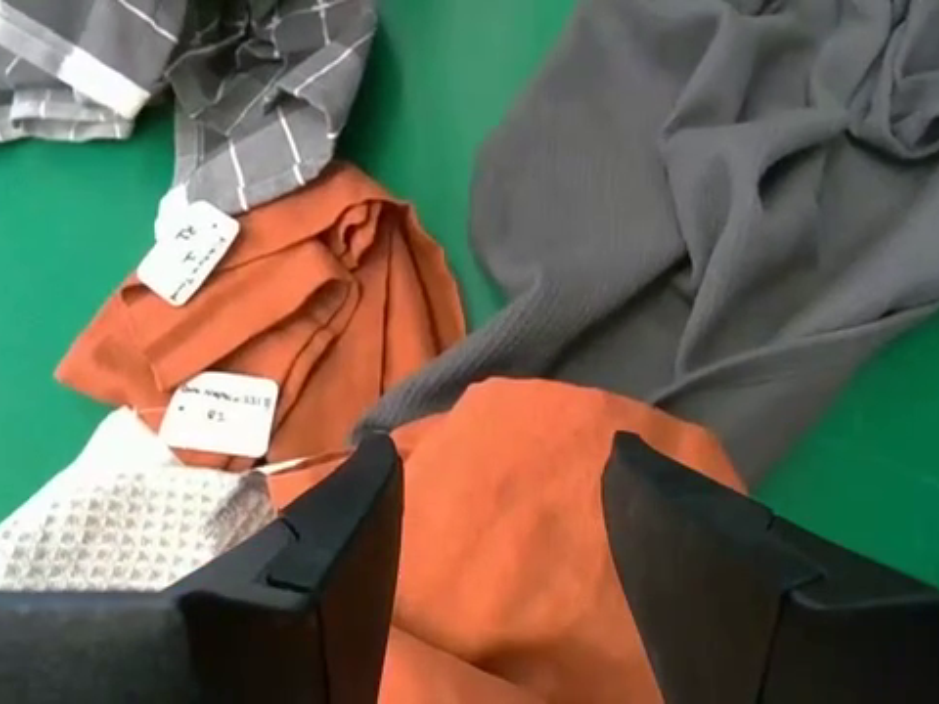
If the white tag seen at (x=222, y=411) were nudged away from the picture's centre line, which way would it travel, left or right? left
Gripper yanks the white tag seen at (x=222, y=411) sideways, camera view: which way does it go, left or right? right
